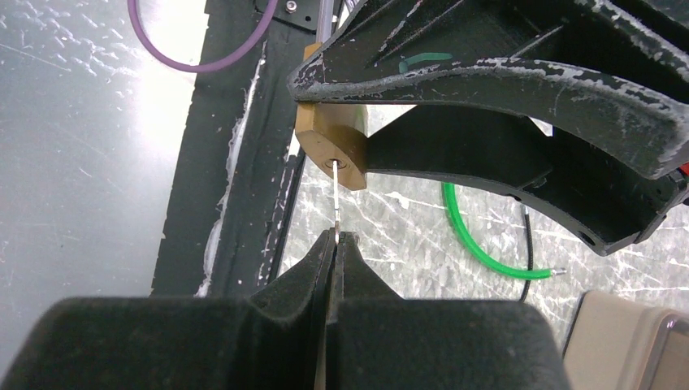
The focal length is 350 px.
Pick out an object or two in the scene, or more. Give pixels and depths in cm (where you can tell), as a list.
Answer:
- key [335, 204]
- padlock [329, 142]: 14.1 cm

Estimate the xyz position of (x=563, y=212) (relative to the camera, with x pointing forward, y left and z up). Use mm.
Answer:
(134, -81, -7)

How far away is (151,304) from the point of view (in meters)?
0.033

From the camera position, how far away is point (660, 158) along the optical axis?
69mm

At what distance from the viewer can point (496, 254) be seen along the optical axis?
1.553 feet

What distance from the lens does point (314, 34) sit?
1.249ft

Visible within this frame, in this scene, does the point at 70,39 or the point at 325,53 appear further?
the point at 70,39

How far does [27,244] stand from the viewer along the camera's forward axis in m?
0.330

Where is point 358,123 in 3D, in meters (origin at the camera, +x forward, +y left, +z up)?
(0.166, -0.004, 0.033)

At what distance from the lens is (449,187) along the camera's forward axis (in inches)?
17.09

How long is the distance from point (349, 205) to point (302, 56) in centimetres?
17.3

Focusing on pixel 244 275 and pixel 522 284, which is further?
pixel 522 284

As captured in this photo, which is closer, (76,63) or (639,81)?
(639,81)

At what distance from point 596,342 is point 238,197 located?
50.5 cm

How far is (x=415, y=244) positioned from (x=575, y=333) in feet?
0.958

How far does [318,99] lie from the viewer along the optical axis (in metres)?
0.131

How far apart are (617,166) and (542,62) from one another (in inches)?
2.32

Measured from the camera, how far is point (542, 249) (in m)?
0.492
